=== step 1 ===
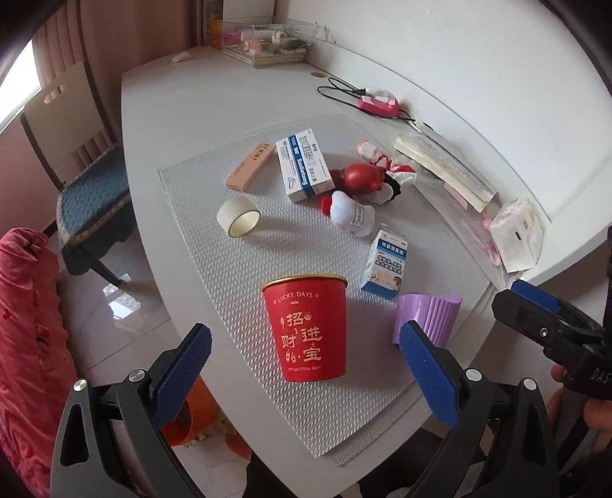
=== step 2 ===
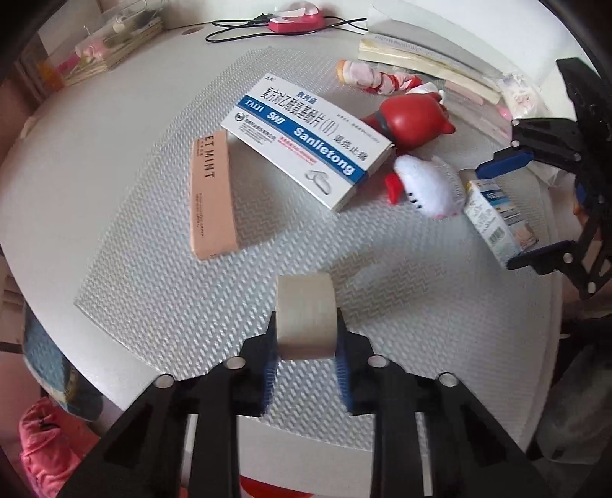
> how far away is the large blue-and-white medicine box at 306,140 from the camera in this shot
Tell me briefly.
Roughly 12.9 centimetres.
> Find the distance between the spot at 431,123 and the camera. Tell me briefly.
Approximately 11.6 centimetres.
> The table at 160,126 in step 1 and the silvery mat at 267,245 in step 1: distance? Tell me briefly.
I'd say 34.5 centimetres.
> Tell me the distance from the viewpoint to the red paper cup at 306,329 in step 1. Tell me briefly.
16.4 centimetres, roughly.
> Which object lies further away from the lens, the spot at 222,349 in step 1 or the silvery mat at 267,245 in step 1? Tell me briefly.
The silvery mat at 267,245 in step 1, I'd say.
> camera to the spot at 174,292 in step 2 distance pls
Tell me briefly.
It's roughly 12.8 centimetres from the lens.
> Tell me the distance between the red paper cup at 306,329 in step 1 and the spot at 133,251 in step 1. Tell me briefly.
It comes to 112.9 centimetres.
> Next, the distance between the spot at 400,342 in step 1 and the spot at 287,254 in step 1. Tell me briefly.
16.5 centimetres
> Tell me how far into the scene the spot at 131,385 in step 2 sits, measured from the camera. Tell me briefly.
11.0 centimetres, roughly.
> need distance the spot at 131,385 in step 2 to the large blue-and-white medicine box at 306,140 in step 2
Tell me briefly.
Roughly 19.7 centimetres in a straight line.
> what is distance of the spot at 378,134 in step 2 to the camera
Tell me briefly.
Depth: 11.8 centimetres.
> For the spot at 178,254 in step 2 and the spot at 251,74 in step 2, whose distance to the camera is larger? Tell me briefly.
My answer is the spot at 251,74 in step 2.
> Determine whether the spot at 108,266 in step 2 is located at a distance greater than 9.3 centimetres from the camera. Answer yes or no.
Yes
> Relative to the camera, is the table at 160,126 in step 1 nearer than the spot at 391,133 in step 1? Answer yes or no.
Yes
